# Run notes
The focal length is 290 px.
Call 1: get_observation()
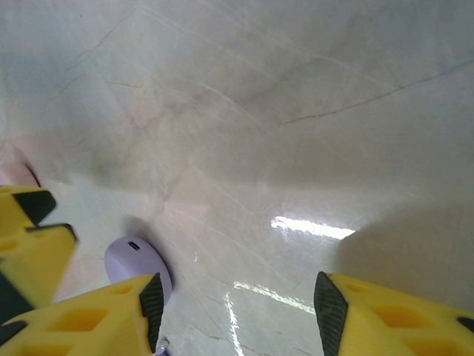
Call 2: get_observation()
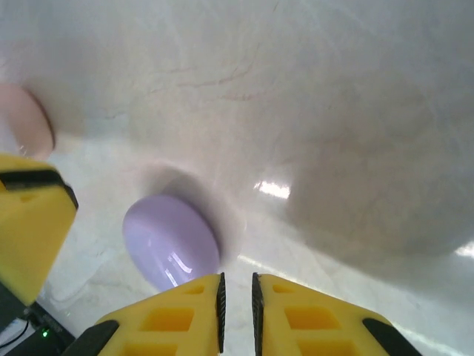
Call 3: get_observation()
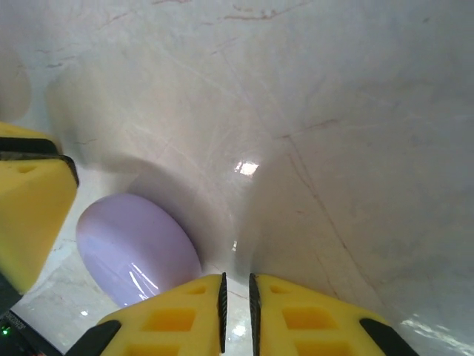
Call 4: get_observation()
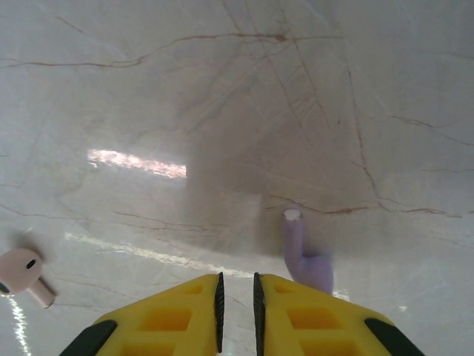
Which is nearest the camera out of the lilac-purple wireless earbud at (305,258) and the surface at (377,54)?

Closer: the surface at (377,54)

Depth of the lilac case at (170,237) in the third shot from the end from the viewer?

Somewhere near 11.6 centimetres.

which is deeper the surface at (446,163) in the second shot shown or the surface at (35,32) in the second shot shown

It would be the surface at (35,32) in the second shot shown.

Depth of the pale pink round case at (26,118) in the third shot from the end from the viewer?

It's about 15.7 centimetres away.

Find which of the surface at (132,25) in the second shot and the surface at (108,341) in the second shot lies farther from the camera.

The more distant is the surface at (132,25) in the second shot.

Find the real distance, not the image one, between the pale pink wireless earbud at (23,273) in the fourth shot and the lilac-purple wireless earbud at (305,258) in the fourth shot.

They're about 10.3 centimetres apart.

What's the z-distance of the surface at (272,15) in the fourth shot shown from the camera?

Close to 6.7 centimetres.

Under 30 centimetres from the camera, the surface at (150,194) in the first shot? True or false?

true

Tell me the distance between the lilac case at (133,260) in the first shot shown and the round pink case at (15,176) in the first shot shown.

Around 18.0 centimetres, point to point.

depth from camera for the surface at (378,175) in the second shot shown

7.6 centimetres or so.

